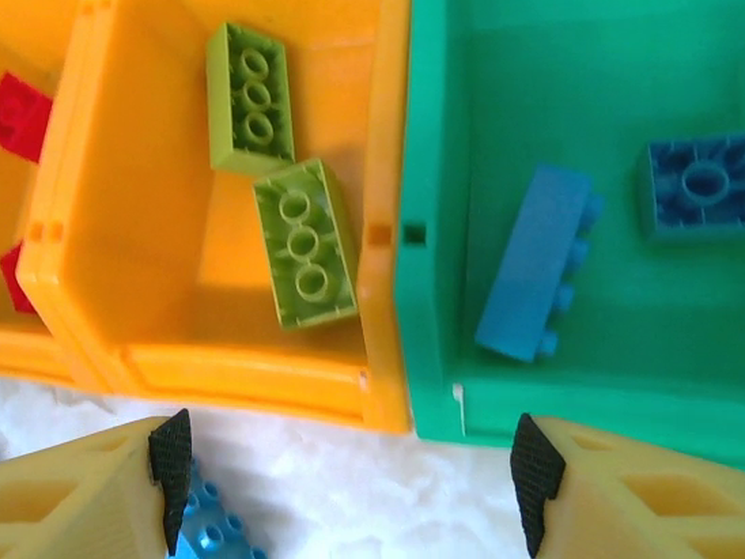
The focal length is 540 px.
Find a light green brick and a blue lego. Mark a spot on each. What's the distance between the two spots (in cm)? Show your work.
Light green brick: pixel (248, 85), depth ≈ 23.2 cm
Blue lego: pixel (559, 208), depth ≈ 17.5 cm
Offset in the image plane ≈ 12.6 cm
Depth offset = 23.2 − 17.5 = 5.7 cm
Straight-line distance = √(offset in the image plane² + depth offset²) = √(12.6² + 5.7²) = 13.8 cm
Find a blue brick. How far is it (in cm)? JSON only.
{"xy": [212, 533], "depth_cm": 20.0}
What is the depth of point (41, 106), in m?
0.255
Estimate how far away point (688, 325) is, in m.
0.184
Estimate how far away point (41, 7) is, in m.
0.246
